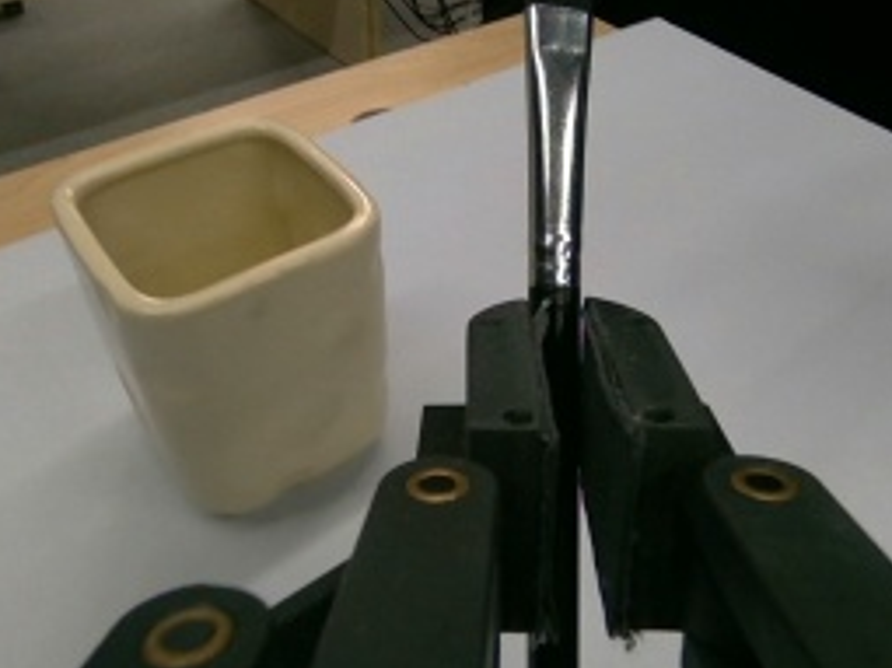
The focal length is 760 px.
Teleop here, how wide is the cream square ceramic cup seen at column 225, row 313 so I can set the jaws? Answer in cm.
8.1
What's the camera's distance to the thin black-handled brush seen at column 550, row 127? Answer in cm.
10.0
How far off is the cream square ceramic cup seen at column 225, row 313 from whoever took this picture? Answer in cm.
20.3
